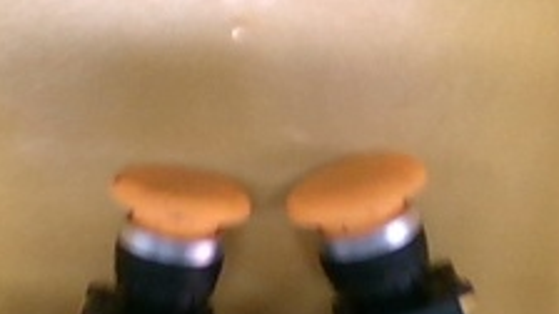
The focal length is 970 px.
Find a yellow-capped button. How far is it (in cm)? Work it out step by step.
Location: (353, 195)
Edges: (292, 220), (424, 167)
Size in the image = sqrt((424 - 292)^2 + (220 - 167)^2) = 142 px
True size ≈ 3.8 cm
Depth = focal length * true size / size in the image = 970 * 3.8 / 142 = 26.0 cm
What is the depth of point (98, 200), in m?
0.282
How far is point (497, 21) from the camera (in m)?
0.276
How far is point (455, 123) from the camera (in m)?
0.280
